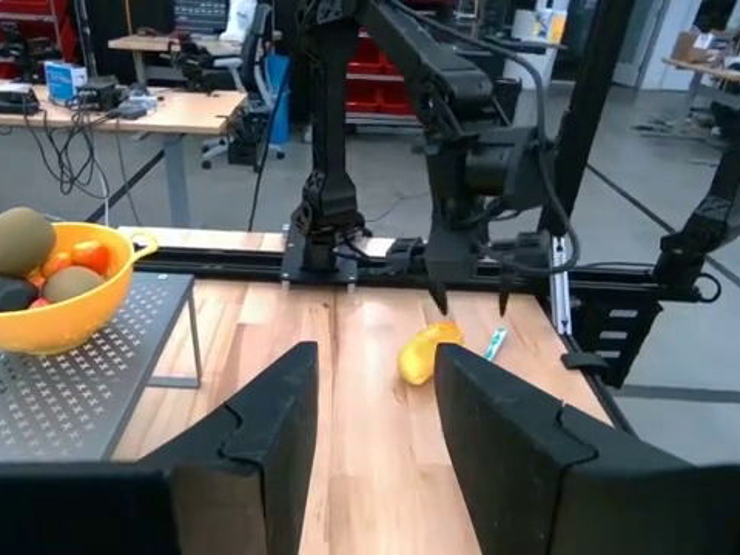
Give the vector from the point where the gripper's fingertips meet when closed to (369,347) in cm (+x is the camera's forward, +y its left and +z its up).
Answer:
(58.5, 0.4, -7.7)

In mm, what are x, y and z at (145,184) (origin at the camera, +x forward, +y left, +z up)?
(3184, 1477, 614)

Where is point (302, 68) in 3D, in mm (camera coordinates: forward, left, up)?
(673, 92, 283)

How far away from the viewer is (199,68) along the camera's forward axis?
7.801 feet

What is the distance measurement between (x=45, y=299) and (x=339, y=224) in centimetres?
47.2

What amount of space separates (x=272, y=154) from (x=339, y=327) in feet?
11.86

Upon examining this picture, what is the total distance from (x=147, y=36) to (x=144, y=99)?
9.176ft

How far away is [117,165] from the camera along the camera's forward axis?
3.22 m

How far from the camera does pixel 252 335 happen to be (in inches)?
27.37

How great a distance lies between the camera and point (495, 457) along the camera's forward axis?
0.08 meters

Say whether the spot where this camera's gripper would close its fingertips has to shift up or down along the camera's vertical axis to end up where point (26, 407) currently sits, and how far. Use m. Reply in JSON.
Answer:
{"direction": "down", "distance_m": 0.076}

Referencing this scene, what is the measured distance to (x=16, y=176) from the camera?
3.20 metres

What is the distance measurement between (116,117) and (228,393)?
1769 mm

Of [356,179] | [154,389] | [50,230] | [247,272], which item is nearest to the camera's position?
[50,230]

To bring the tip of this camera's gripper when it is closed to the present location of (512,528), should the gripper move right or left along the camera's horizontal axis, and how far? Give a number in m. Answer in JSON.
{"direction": "right", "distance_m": 0.019}

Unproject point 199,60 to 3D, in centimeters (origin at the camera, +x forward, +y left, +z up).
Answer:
(237.0, 82.8, 105.3)

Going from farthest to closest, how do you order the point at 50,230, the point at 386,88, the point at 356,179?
the point at 386,88, the point at 356,179, the point at 50,230

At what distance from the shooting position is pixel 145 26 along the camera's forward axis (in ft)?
14.32

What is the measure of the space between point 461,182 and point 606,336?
0.53 metres

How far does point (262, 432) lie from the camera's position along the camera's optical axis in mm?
65

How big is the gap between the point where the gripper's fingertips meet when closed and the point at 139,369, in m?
0.35

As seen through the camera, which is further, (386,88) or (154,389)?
(386,88)

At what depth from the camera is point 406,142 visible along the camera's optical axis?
4.75m

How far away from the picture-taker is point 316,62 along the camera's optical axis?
661 mm

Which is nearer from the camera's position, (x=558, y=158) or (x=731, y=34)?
(x=558, y=158)

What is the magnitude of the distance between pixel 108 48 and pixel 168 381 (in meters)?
4.74
